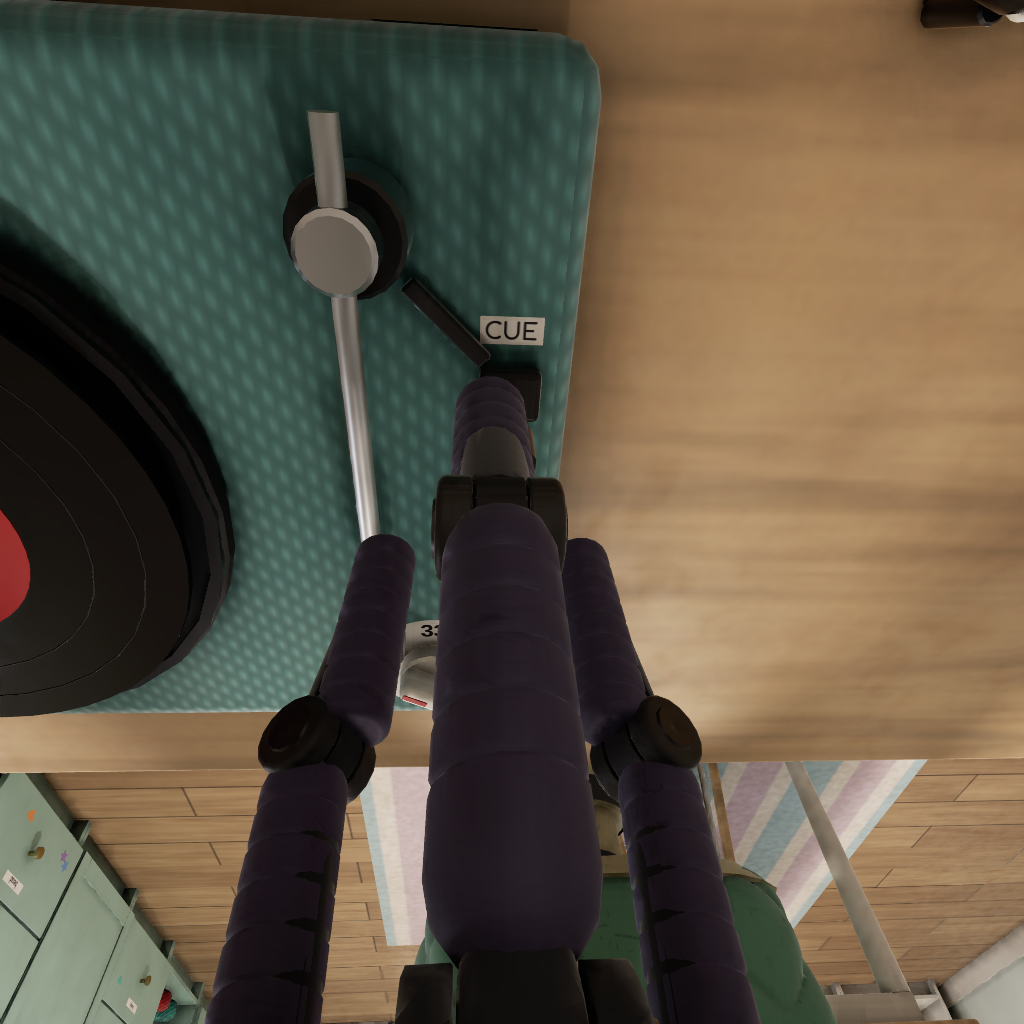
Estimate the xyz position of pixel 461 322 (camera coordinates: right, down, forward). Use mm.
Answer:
(-14, -53, 173)

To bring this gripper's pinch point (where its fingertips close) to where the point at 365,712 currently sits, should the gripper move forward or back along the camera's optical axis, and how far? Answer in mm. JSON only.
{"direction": "back", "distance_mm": 25}

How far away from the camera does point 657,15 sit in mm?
184

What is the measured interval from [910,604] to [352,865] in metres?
2.24

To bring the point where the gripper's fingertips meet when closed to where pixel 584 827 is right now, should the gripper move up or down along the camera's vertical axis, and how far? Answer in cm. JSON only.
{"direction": "down", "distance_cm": 1.7}

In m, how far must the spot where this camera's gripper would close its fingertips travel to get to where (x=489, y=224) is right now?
0.09

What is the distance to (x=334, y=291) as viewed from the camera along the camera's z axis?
13.3 cm

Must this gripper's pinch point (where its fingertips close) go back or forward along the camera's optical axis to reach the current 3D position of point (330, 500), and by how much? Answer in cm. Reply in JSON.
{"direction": "forward", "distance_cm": 7.6}

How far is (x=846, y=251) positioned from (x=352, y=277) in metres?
0.19

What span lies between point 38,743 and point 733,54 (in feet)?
1.62

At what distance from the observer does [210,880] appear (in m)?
2.12

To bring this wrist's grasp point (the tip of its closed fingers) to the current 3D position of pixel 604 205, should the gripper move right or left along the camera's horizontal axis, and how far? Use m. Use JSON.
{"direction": "right", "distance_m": 0.037}

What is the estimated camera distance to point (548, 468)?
0.674 feet

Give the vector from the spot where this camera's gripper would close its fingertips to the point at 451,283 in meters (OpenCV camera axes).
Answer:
(-0.011, -0.068, 0.035)

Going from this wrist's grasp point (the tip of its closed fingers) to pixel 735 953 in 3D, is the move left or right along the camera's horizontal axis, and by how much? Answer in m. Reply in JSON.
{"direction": "right", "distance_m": 0.035}

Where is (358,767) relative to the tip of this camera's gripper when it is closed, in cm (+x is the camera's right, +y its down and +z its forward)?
(-2.1, 3.7, -2.4)

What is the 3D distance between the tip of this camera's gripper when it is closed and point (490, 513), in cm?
6.1

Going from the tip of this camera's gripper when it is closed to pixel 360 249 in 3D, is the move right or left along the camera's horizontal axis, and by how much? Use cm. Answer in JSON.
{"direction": "left", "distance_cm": 2.6}

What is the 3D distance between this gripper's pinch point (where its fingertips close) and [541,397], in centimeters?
7.2

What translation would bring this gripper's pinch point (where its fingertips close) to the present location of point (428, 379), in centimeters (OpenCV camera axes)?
(-1.9, -4.6, 5.2)
